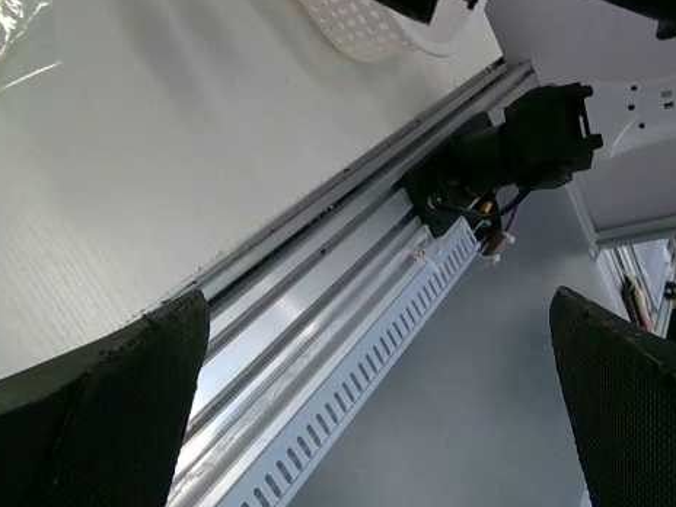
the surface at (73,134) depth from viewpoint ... 32 centimetres.
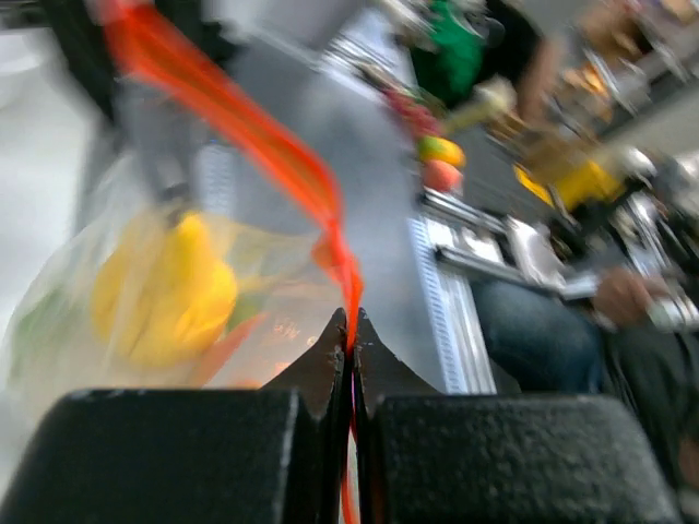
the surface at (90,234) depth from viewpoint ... 39 centimetres.
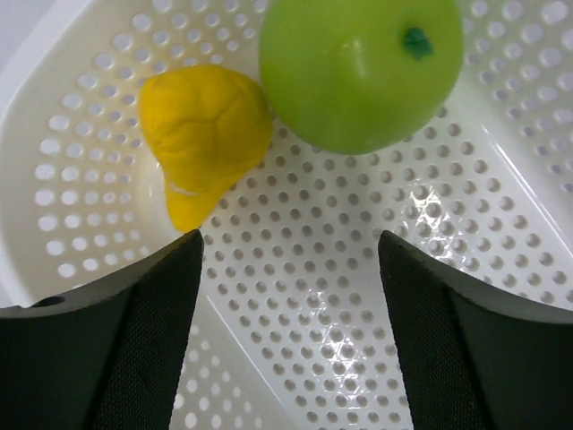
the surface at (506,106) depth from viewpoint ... 17 centimetres.
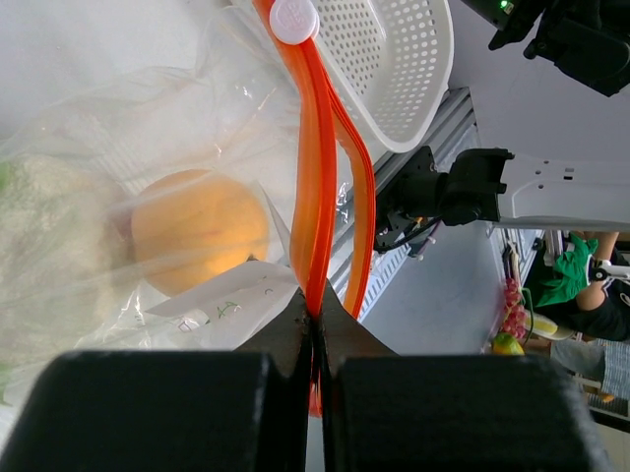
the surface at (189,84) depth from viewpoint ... 32 centimetres.
